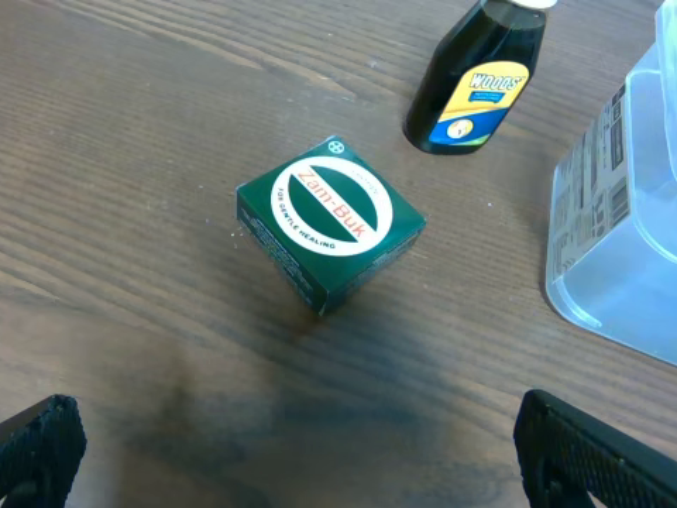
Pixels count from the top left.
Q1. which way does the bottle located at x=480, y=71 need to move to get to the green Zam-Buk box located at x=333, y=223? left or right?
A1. left

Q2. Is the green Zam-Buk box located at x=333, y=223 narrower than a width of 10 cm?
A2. yes

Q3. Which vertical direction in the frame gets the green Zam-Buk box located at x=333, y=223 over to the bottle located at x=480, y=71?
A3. up

